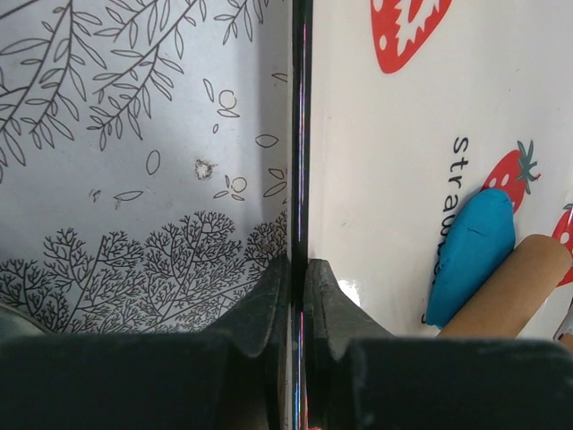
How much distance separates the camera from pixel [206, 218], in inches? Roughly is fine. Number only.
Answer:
5
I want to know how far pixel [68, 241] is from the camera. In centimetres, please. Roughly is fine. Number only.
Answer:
11
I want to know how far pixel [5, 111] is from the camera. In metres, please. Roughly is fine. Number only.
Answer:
0.10
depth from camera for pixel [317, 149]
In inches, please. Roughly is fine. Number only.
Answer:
6
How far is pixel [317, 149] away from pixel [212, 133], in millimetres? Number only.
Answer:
40
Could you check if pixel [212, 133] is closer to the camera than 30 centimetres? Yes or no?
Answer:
yes
